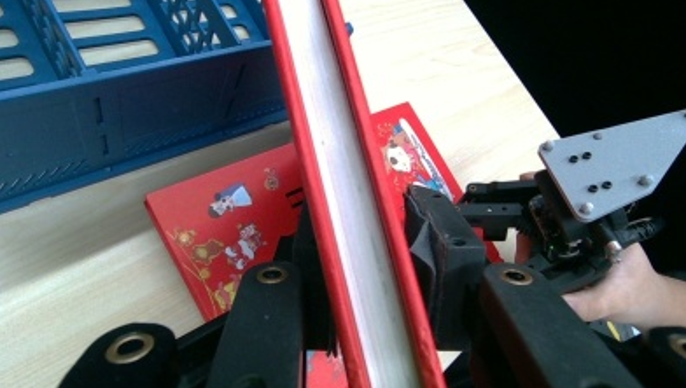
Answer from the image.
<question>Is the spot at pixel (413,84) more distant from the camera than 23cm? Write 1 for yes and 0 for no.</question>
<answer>1</answer>
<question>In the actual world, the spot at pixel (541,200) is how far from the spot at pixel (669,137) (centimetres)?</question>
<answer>7.5cm</answer>
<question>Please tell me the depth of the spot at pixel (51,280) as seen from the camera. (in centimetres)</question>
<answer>21.1cm</answer>
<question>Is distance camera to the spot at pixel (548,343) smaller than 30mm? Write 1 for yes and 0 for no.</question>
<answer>0</answer>
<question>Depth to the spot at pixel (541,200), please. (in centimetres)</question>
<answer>25.6cm</answer>
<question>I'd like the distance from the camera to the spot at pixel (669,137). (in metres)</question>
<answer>0.203m</answer>
